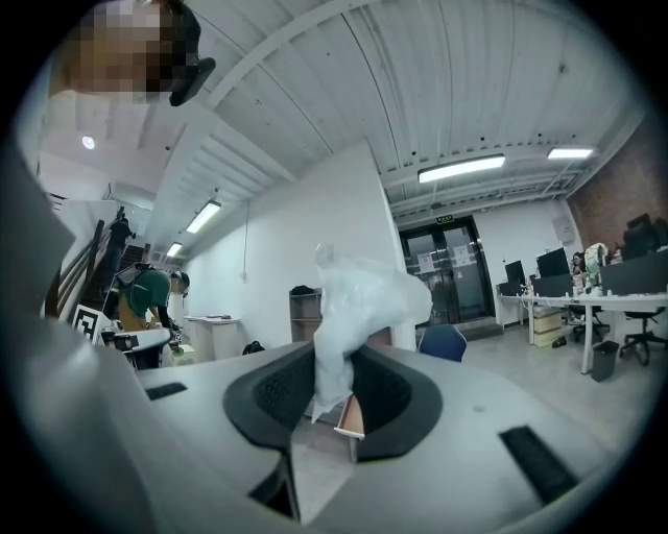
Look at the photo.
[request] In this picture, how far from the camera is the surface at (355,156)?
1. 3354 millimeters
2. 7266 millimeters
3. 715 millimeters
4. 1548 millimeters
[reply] 4
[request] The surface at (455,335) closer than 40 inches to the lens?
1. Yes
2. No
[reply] 2
